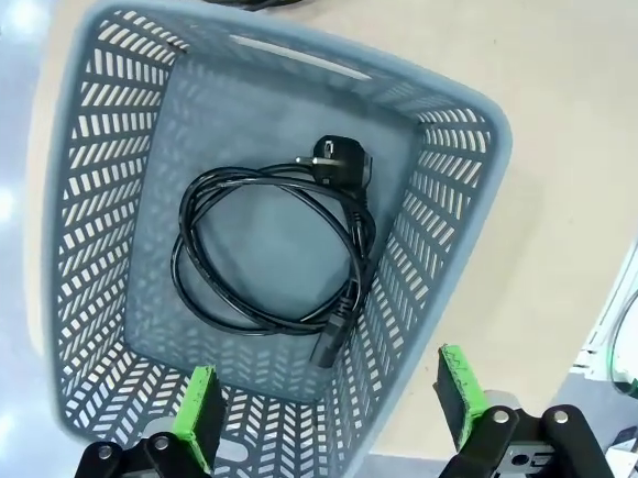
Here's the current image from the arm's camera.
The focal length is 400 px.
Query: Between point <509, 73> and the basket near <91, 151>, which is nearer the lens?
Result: The basket near <91, 151> is closest.
